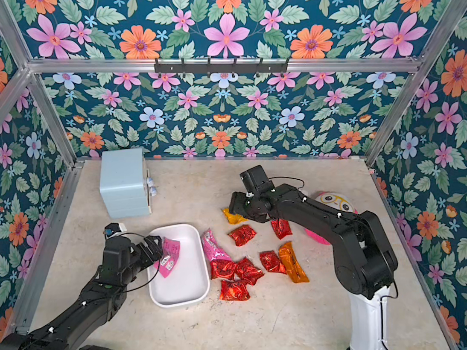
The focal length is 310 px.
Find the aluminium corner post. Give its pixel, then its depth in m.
(441, 44), 0.884 m
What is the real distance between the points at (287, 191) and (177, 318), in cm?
45.5
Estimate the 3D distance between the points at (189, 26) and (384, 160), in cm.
85.7
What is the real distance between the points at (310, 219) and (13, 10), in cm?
93.1
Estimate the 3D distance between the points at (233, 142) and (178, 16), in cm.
49.3
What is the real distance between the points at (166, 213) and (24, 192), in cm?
45.0
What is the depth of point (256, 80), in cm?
101.5
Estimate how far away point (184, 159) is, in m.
1.245
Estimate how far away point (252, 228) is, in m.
1.013
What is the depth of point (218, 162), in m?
1.218
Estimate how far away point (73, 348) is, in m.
0.501
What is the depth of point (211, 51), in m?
0.927
